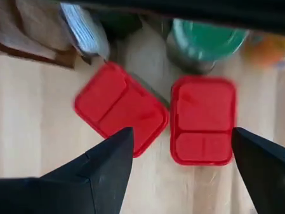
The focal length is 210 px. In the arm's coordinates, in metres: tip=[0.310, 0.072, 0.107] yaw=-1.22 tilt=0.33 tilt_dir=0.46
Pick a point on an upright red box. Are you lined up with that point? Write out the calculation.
Upright red box: at (203, 119)
Going straight down, the gripper lands at: (181, 123)
Error right in the image ~ 0.017 m
Error up in the image ~ 0.002 m
Image right, in the arm's axes = (cos(yaw), sin(yaw)) = (cos(-1.22), sin(-1.22)) = (0.344, -0.939)
Image up, in the arm's axes = (-sin(yaw), cos(yaw)) = (0.939, 0.344)
Move = error right * image right + error up * image up = 0.017 * (0.344, -0.939) + 0.002 * (0.939, 0.344) = (0.008, -0.015) m
Goal = tip + move = (0.310, 0.072) + (0.008, -0.015) = (0.318, 0.057) m
Length of the move = sqrt(0.008**2 + (-0.015)**2) = 0.017 m
Lined up (within 0.02 m)? 0.017 < 0.02, so yes
